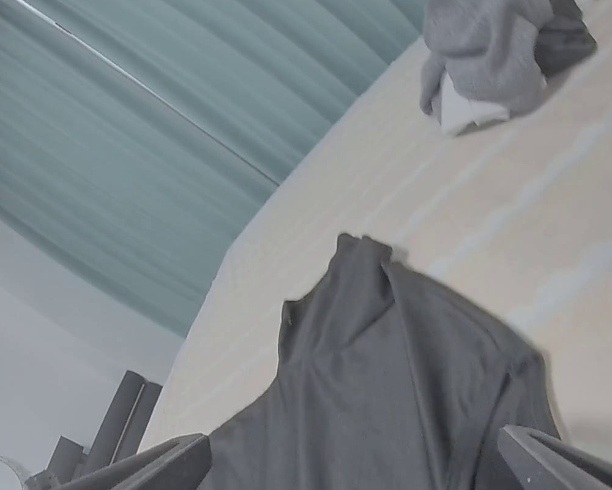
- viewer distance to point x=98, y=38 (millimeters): 1315
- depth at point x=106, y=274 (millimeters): 2131
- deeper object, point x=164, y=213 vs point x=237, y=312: point x=164, y=213
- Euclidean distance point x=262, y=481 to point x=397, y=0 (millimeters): 1583
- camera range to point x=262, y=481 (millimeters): 226
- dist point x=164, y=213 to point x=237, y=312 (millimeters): 1462
